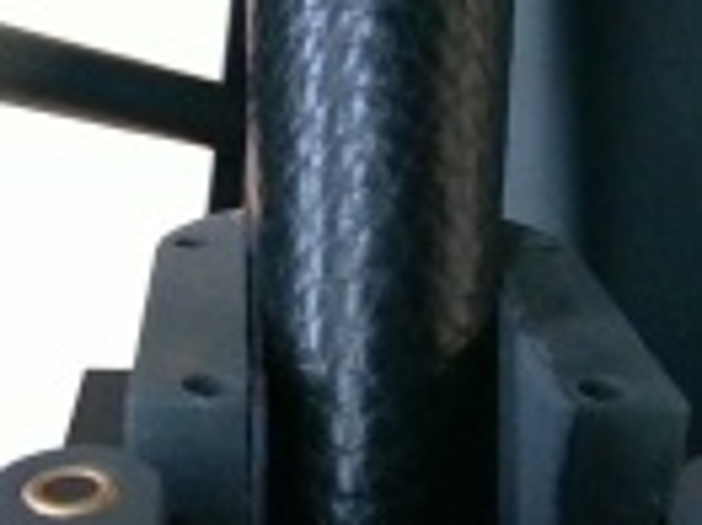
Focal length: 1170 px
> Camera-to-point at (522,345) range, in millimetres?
87 millimetres
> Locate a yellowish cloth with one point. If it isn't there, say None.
None
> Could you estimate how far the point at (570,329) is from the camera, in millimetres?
88 millimetres
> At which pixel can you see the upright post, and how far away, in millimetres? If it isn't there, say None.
(383,141), 89 millimetres
